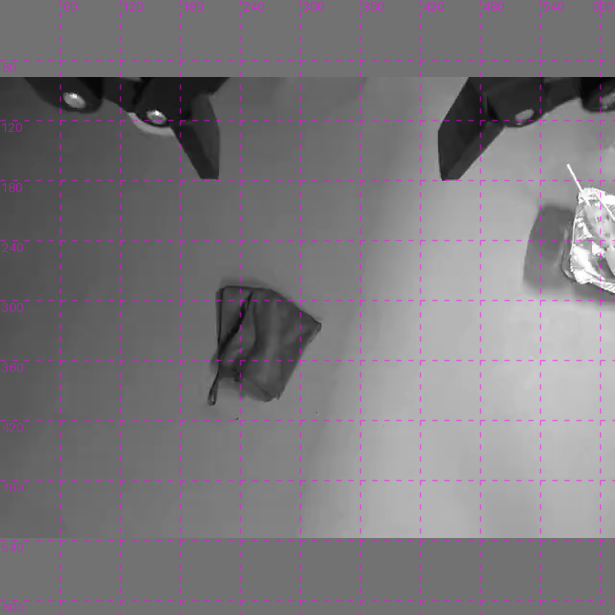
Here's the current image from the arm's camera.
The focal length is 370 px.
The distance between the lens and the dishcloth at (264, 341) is 57 centimeters.
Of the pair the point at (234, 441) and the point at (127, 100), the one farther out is the point at (234, 441).
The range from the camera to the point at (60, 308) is 59 centimeters.
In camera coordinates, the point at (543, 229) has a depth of 60 centimeters.
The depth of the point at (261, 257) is 60 centimeters.
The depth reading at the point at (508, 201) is 61 centimeters.
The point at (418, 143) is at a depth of 63 centimeters.
